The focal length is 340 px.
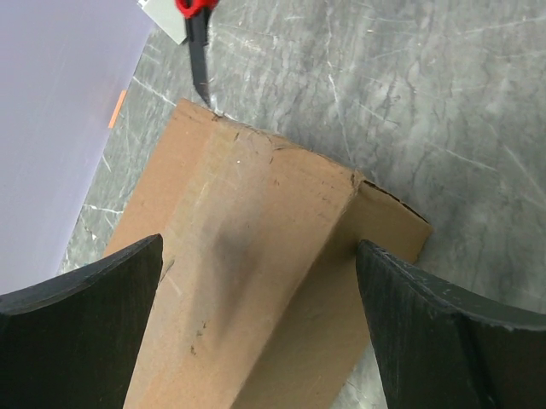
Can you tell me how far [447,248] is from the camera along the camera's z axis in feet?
0.649

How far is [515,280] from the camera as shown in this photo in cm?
17.3

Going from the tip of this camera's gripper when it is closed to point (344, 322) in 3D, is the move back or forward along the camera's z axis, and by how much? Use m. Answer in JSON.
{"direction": "forward", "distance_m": 0.027}

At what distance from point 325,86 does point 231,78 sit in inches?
5.60

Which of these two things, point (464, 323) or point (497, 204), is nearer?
point (464, 323)

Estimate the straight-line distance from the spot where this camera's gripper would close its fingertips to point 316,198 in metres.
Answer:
0.034

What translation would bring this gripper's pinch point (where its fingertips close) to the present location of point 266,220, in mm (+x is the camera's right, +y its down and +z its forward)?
(4, -11, 3)

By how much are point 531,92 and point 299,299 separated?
0.182 m

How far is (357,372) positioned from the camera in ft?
0.695

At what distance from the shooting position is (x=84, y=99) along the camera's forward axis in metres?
0.583

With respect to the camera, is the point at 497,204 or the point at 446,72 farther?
the point at 446,72

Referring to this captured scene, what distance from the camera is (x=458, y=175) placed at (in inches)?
8.03

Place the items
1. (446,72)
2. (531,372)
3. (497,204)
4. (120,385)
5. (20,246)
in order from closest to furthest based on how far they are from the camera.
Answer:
(531,372)
(120,385)
(497,204)
(446,72)
(20,246)

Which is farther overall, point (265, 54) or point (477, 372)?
point (265, 54)

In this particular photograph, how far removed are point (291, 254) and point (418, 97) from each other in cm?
16.6

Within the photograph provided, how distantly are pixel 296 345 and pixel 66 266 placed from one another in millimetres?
545

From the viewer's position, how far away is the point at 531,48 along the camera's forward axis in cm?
19.7

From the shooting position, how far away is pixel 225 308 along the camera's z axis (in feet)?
0.506

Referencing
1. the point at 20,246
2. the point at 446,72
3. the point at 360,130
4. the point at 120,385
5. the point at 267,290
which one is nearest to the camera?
the point at 120,385

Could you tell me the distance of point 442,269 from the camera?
196 millimetres

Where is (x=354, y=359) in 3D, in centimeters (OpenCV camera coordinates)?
(5.2, 9.6, 20.8)

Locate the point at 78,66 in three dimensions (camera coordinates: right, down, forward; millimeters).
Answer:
(-329, -240, 563)

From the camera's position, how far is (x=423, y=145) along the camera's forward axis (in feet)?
0.732

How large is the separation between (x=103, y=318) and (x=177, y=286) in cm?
8.3

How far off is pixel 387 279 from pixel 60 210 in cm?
64.2

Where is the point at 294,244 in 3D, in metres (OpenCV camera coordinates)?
(0.010, 0.016, 0.140)

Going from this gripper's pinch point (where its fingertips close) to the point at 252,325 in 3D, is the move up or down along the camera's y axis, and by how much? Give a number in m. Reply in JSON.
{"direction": "down", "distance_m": 0.033}
